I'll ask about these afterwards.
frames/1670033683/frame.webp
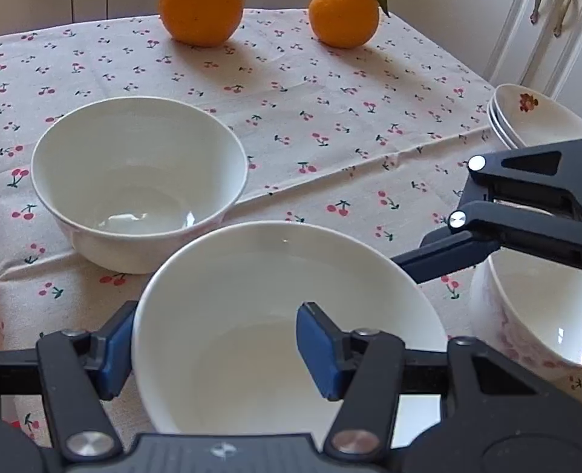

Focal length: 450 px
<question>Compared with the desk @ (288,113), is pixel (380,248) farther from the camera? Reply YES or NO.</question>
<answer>NO</answer>
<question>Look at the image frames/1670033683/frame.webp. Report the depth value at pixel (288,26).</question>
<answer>48.9 cm</answer>
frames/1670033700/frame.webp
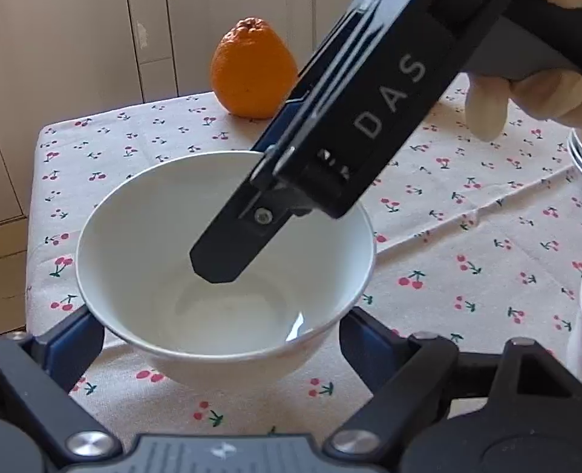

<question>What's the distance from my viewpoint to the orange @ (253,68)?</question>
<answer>37.3 cm</answer>
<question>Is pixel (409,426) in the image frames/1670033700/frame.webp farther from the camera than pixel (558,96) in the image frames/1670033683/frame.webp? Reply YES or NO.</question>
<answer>NO</answer>
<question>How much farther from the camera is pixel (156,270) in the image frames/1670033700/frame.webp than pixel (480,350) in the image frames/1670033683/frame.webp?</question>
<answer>8.4 cm</answer>
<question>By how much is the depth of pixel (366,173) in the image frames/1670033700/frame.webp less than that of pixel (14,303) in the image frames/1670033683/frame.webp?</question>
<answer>9.7 cm</answer>
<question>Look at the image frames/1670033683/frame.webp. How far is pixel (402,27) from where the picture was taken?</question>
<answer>58.9 cm</answer>
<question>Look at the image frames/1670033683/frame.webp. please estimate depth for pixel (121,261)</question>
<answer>20.0 cm</answer>
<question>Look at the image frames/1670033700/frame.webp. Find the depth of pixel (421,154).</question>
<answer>37.4 cm</answer>
